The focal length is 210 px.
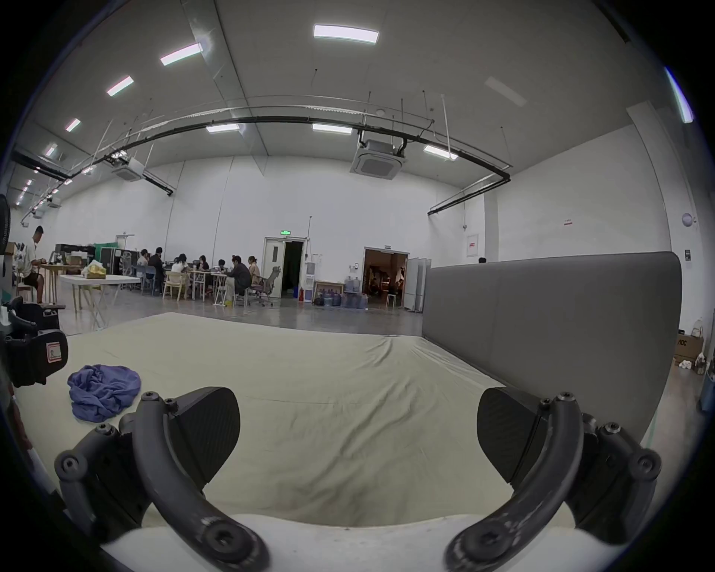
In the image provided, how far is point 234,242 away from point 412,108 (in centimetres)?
687.2

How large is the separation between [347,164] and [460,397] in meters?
8.203

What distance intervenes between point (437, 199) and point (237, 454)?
9.104 metres

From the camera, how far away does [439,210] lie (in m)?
6.943

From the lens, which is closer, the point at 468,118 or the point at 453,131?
the point at 468,118

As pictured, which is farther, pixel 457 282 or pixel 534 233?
pixel 534 233

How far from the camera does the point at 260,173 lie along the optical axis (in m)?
6.565

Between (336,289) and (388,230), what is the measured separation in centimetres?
289.7

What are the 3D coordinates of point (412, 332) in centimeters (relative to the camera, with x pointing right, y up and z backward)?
(109.8, -92.8, -407.3)

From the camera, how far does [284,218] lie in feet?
22.422

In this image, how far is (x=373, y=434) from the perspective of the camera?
0.429 metres

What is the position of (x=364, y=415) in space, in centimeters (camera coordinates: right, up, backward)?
(1.9, -35.3, -50.8)

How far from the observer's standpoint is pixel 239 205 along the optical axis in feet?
21.305

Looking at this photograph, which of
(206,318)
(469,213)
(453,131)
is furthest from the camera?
(469,213)

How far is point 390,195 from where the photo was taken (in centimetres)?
744.9

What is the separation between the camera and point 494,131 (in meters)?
3.934

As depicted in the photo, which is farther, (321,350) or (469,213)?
(469,213)

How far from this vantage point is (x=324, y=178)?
22.962ft

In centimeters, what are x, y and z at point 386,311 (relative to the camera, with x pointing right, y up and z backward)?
(91.8, -79.1, -655.8)

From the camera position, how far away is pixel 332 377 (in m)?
0.732

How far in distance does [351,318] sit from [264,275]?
3728 millimetres

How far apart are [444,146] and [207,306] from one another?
6.172 metres

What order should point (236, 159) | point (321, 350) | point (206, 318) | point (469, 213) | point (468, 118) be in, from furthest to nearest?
point (469, 213) → point (236, 159) → point (468, 118) → point (206, 318) → point (321, 350)
